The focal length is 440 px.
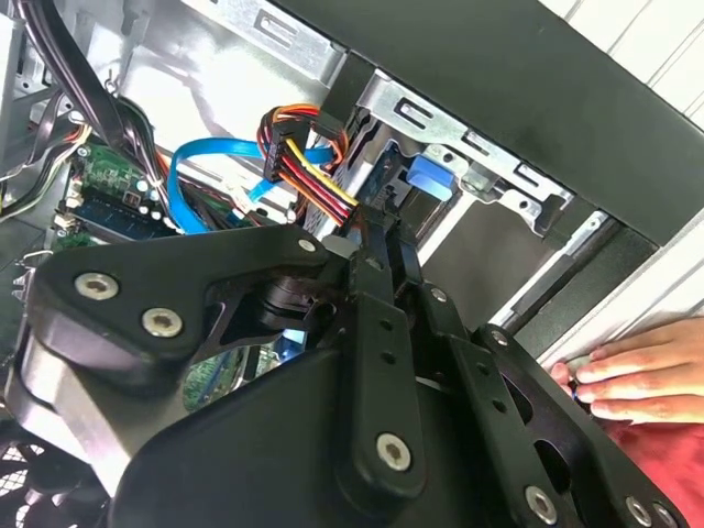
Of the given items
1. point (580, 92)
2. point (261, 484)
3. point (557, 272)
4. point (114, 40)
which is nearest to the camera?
point (261, 484)

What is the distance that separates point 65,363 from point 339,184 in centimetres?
13.9

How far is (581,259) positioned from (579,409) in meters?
0.076

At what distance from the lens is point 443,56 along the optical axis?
0.405 ft

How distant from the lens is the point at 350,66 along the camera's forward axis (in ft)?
0.419

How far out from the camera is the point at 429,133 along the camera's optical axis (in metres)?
0.140

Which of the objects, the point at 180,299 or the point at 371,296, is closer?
the point at 180,299

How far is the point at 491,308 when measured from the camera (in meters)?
0.195

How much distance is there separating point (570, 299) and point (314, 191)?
0.108m

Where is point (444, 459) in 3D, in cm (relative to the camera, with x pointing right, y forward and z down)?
(1.7, 7.8, 3.6)

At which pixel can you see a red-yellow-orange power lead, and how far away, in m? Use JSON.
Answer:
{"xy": [309, 165], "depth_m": 0.161}

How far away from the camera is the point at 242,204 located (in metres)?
0.265

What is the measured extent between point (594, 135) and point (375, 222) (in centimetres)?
7.4

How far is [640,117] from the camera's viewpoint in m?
0.133

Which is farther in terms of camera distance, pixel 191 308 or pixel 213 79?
pixel 213 79

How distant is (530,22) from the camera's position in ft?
0.390

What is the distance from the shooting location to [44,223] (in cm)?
33.6

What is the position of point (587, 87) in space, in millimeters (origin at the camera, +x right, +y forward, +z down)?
(70, 128, -51)
